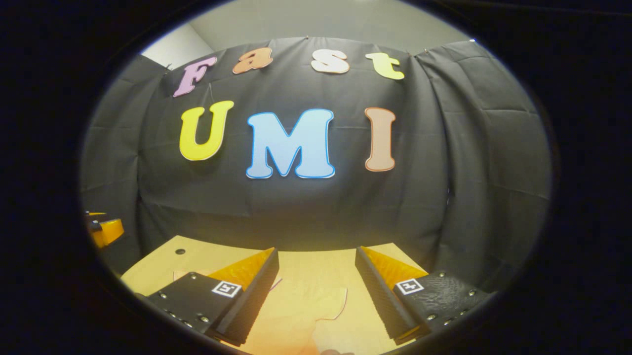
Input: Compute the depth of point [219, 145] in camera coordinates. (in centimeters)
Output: I'd say 60.8 cm.
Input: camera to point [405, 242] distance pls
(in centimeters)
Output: Approximately 66.2 cm.
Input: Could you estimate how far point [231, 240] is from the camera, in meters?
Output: Around 0.635 m.
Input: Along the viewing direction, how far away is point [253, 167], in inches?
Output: It's 24.4 in away.
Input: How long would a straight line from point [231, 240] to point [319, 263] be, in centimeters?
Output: It comes to 43.4 cm.
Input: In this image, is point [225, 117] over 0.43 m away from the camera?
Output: Yes.
